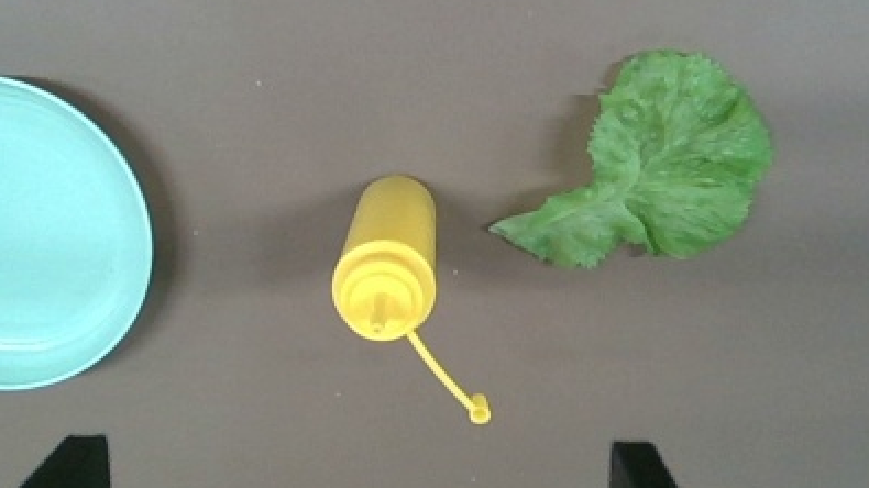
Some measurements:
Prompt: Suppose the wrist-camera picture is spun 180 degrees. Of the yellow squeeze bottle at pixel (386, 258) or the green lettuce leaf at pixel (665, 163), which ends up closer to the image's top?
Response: The yellow squeeze bottle

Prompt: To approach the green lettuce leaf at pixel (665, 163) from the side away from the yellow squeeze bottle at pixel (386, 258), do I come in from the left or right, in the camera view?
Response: Right

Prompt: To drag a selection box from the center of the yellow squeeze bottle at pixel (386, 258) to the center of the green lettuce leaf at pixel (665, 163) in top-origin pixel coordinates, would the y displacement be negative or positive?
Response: Negative

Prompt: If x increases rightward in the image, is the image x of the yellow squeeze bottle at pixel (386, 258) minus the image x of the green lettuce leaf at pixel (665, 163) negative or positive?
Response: Negative

